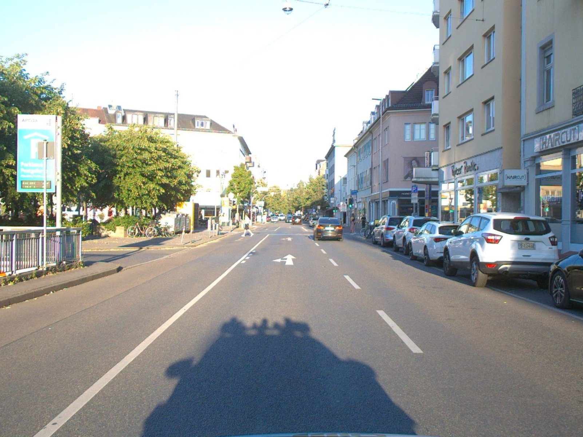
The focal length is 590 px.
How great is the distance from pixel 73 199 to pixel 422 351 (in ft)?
89.9

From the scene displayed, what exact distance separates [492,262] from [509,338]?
217 inches

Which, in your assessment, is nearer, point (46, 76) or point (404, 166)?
point (46, 76)

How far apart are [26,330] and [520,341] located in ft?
21.6

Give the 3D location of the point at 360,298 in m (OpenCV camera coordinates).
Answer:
(1.33, 1.45, 11.23)

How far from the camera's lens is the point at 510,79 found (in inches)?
1011

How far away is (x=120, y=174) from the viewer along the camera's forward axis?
37.6m

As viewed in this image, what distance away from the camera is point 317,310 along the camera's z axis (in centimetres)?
963

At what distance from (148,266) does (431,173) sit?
2303cm

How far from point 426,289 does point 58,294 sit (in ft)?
25.4

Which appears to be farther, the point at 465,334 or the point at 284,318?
the point at 284,318

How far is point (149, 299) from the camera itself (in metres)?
11.1

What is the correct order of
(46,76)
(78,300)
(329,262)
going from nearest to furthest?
(78,300) < (329,262) < (46,76)

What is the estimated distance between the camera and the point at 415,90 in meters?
56.9

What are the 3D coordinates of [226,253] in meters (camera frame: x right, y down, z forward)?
(-2.77, 1.43, 25.19)

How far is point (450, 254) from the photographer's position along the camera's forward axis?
1615 centimetres

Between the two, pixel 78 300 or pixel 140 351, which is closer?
pixel 140 351

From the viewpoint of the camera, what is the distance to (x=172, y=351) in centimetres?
671

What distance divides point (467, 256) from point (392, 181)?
41776mm

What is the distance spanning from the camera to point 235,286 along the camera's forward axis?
12.9m

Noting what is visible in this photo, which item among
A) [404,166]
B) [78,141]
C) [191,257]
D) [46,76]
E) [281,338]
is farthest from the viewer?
[404,166]

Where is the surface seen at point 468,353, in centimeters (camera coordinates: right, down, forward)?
(203, 148, 671)

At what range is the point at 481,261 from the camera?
13.3m
